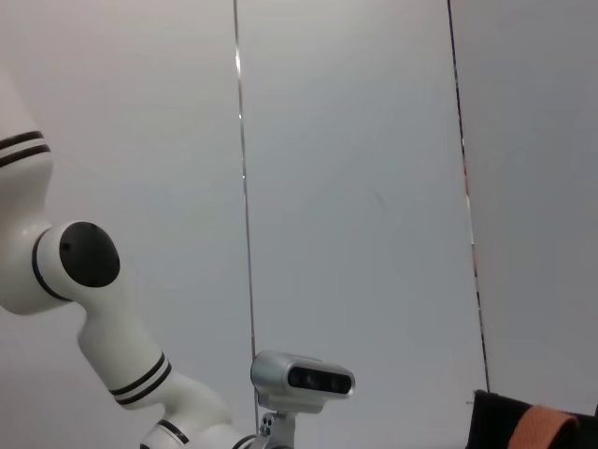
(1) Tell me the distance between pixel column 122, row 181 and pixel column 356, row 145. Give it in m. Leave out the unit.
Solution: 0.383
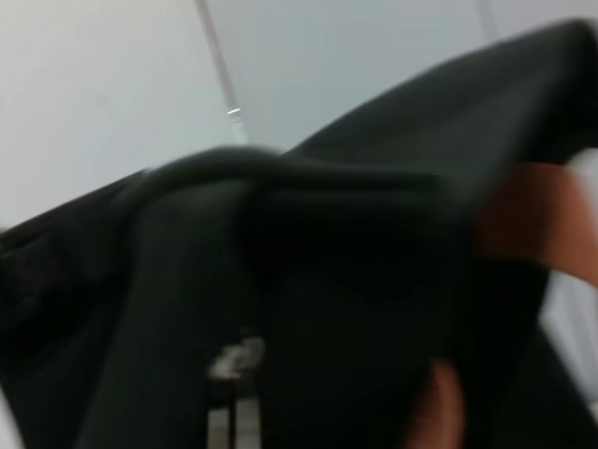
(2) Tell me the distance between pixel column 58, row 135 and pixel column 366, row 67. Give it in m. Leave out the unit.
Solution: 0.348
